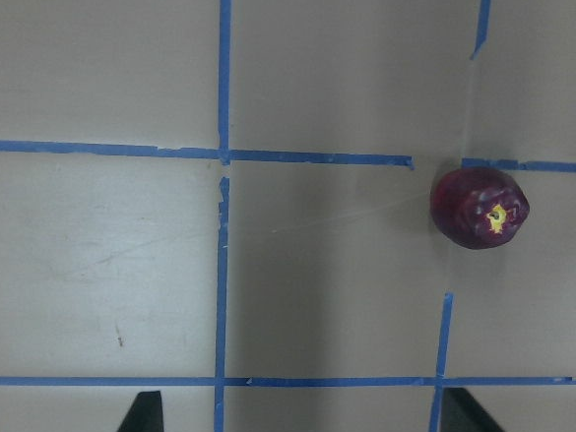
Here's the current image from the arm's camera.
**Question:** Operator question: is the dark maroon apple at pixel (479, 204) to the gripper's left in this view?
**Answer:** No

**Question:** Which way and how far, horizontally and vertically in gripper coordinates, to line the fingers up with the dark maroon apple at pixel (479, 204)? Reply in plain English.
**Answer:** The sideways and vertical offset from the gripper's axis to the dark maroon apple at pixel (479, 204) is 17.4 centimetres to the right and 5.9 centimetres up.

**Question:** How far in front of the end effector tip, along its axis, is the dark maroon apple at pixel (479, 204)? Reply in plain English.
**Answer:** The approach-axis offset between the TCP and the dark maroon apple at pixel (479, 204) is 24.1 centimetres.

